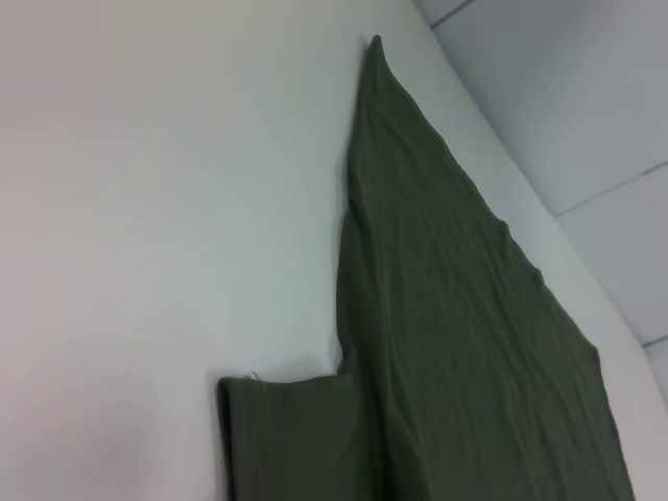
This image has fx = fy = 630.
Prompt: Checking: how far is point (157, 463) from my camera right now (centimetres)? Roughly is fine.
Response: 21 centimetres

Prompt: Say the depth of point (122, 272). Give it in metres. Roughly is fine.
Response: 0.23 metres

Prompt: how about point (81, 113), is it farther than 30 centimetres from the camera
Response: no

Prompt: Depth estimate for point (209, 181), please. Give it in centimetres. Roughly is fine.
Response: 30 centimetres

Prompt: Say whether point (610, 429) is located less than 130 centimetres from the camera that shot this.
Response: yes

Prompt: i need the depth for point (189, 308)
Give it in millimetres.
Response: 252 millimetres

